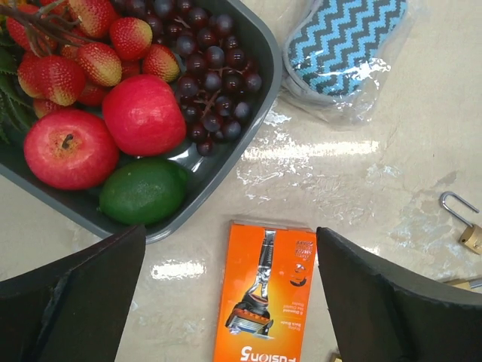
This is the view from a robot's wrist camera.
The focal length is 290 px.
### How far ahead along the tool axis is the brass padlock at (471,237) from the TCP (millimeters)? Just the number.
107

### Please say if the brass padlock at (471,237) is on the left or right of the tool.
right

